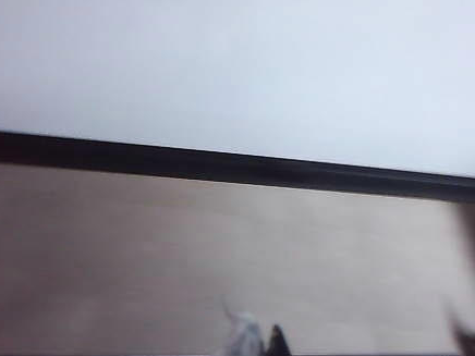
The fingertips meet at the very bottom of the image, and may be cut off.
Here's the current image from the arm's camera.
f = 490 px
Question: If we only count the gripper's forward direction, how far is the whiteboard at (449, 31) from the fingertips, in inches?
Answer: Estimated 14.0 in.

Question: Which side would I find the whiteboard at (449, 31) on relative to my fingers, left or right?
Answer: Right.

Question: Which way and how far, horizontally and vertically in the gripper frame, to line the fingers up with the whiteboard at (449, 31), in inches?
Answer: The gripper should go 4.9 in to the right and 1.5 in down.

